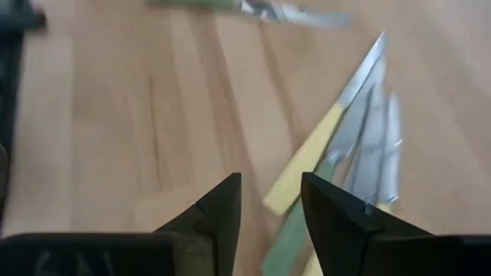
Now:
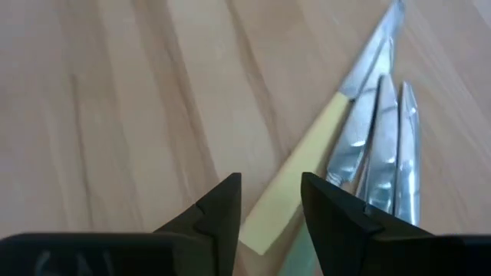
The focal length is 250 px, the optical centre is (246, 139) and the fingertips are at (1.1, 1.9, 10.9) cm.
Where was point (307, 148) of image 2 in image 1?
[312, 142]
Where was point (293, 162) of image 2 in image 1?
[302, 152]
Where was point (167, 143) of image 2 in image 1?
[214, 130]
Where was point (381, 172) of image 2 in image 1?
[370, 154]
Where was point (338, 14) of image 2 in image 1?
[341, 41]
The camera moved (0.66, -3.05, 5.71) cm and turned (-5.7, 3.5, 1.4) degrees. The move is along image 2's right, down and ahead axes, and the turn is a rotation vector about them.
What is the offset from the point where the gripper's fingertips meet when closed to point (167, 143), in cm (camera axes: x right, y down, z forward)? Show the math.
In image 1: (214, 130)
Lens distortion: small
With the camera's turn undone = (214, 130) rotated by (5.7, -3.5, -1.4) degrees = (197, 106)
Disparity in y = 106 - 143 = -37 px
Pixels from centre = 106 - 139 = -33 px
Depth = (focal length * move down - pixels from centre * move ahead) / disparity = (250 * (-3.05) - (-33) * 5.71) / (-37) = (-762.5 - (-188.43)) / (-37) = -574.07 / (-37) = 15.5 cm
Right of the camera = (x - centre x) * depth / focal length = (167 - 246) * 15.5 / 250 = -4.9 cm
Down from the camera = (y - centre y) * depth / focal length = (143 - 139) * 15.5 / 250 = 0.2 cm
Offset = (right, down, depth) - fingertips = (-4.9, 0.2, 15.5) - (1.1, 1.9, 10.9) = (-6.0, -1.7, 4.6) cm
Would the fingertips close on that exact spot? no
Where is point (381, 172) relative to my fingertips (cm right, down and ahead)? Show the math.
In image 1: (370, 154)
Lens distortion: small
With the camera's turn undone = (370, 154) rotated by (5.7, -3.5, -1.4) degrees = (351, 126)
Disparity in y = 126 - 172 = -46 px
Pixels from centre = 126 - 139 = -13 px
Depth = (focal length * move down - pixels from centre * move ahead) / disparity = (250 * (-3.05) - (-13) * 5.71) / (-46) = (-762.5 - (-74.23)) / (-46) = -688.27 / (-46) = 15.0 cm
Right of the camera = (x - centre x) * depth / focal length = (381 - 246) * 15.0 / 250 = 8.1 cm
Down from the camera = (y - centre y) * depth / focal length = (172 - 139) * 15.0 / 250 = 2.0 cm
Offset = (right, down, depth) - fingertips = (8.1, 2.0, 15.0) - (1.1, 1.9, 10.9) = (7.0, 0.1, 4.1) cm
Would the fingertips close on that exact spot? no
